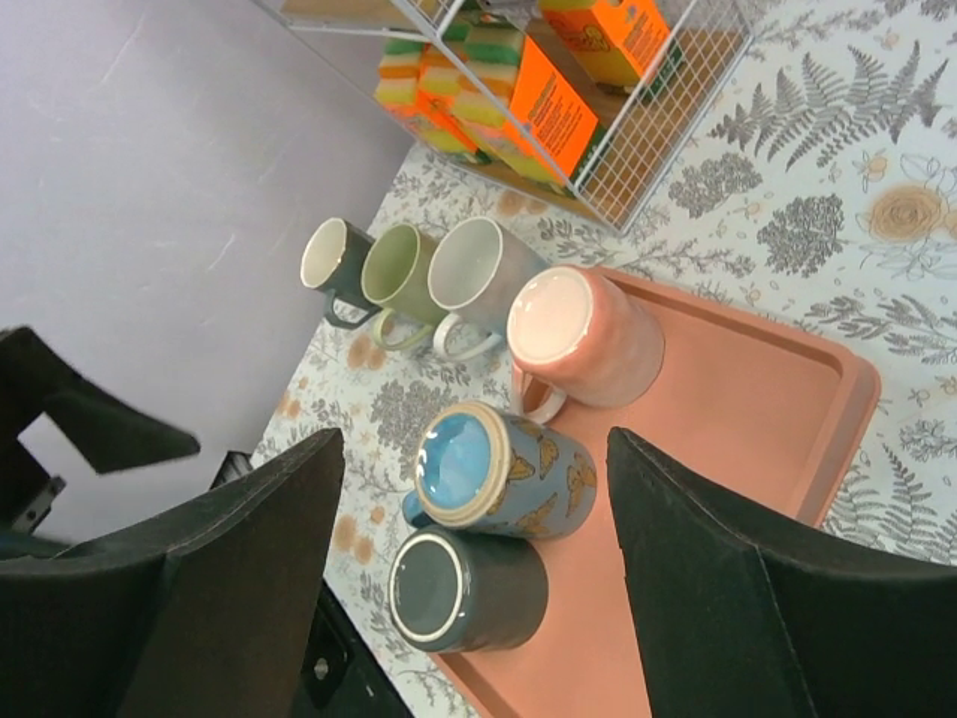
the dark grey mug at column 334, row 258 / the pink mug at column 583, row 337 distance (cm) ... 34.1
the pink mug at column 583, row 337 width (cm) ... 11.5
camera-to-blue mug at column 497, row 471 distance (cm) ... 36.2
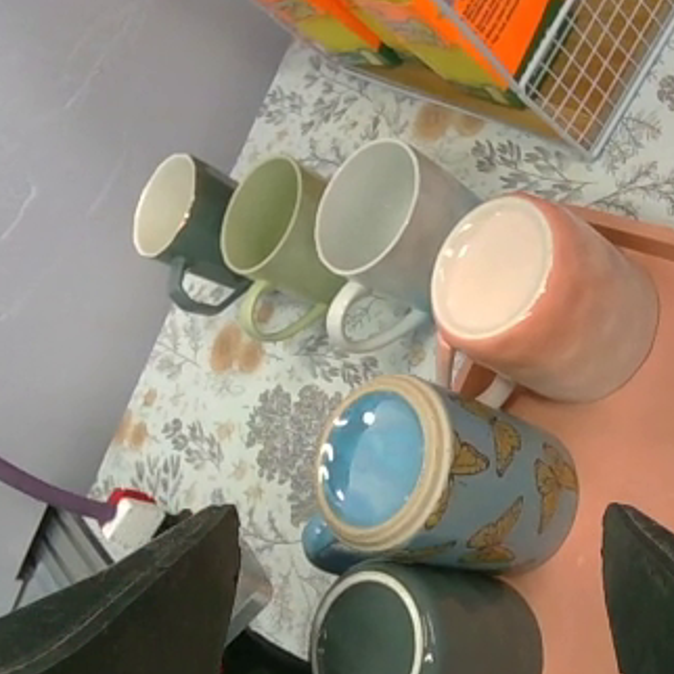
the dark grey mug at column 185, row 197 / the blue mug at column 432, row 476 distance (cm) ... 35.5
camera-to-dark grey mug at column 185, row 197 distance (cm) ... 59.8
